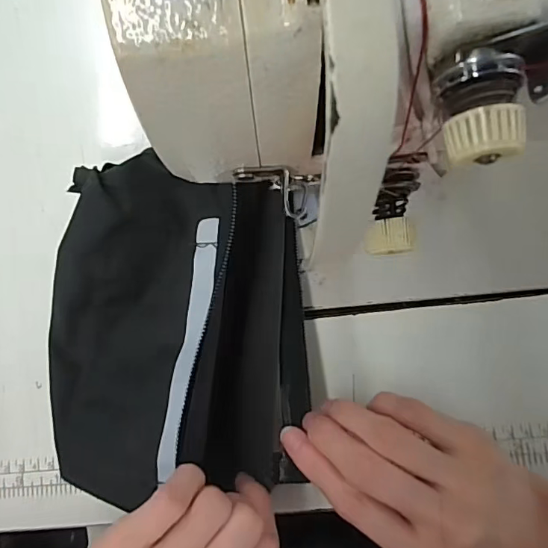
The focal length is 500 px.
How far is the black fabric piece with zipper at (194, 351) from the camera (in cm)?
26.9
